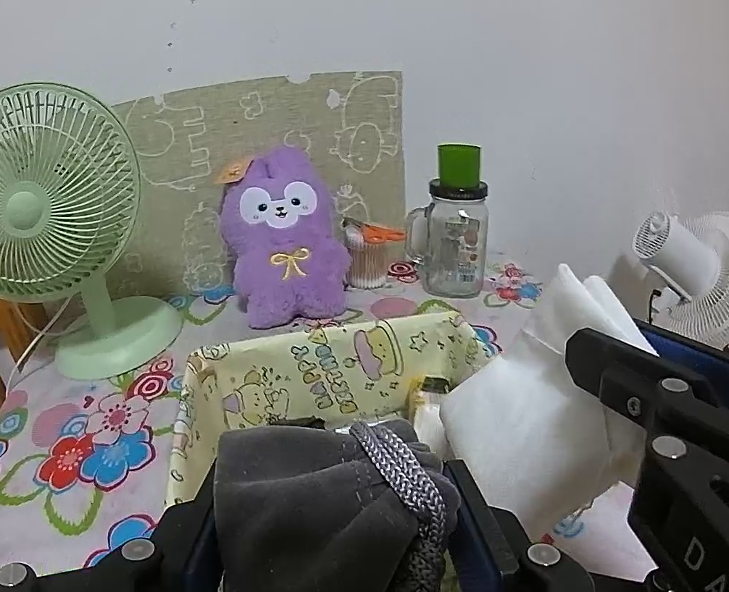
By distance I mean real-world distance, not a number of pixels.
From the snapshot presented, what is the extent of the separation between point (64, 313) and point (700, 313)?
1.034m

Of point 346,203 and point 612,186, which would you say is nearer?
point 346,203

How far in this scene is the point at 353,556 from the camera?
74 millimetres

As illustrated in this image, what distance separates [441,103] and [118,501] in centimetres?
61.5

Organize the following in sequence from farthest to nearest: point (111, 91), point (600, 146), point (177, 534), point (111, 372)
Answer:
point (600, 146)
point (111, 91)
point (111, 372)
point (177, 534)

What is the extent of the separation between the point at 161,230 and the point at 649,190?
0.876 m

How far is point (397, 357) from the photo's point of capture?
1.051ft

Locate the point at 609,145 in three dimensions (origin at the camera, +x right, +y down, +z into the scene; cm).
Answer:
(43.9, -28.2, 68.5)

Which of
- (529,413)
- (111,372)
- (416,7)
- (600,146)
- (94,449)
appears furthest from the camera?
(600,146)

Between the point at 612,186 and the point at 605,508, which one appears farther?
the point at 612,186

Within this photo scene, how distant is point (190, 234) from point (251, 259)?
0.144 m

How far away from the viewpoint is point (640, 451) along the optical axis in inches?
4.46

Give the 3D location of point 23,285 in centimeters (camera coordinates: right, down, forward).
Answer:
(-32.1, -2.1, 33.3)

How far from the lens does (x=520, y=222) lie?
2.317 ft

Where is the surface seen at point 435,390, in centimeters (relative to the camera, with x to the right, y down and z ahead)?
(5.3, 6.9, 32.2)

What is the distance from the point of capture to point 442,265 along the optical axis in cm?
53.9

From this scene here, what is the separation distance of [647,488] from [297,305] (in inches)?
18.16

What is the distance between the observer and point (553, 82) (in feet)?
2.017

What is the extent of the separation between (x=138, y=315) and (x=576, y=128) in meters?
0.727

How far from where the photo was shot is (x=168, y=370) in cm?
43.7

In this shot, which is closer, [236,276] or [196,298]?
[236,276]

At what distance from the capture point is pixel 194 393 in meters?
0.256

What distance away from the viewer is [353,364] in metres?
0.315
